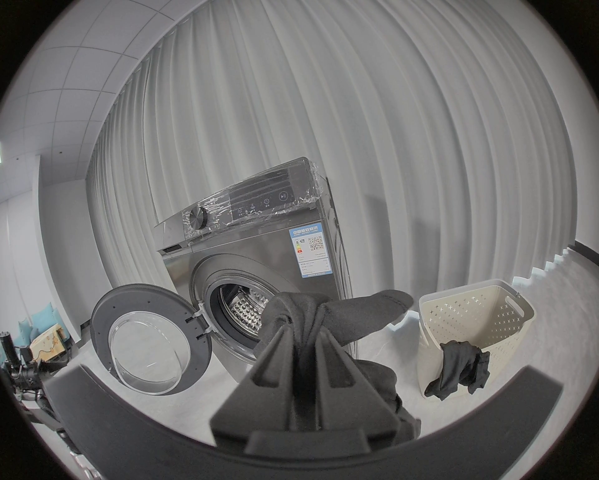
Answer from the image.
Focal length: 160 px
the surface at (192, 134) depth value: 0.790 meters.
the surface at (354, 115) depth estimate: 0.571 meters.
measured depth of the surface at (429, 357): 0.334 meters.
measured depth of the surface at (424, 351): 0.381 meters.
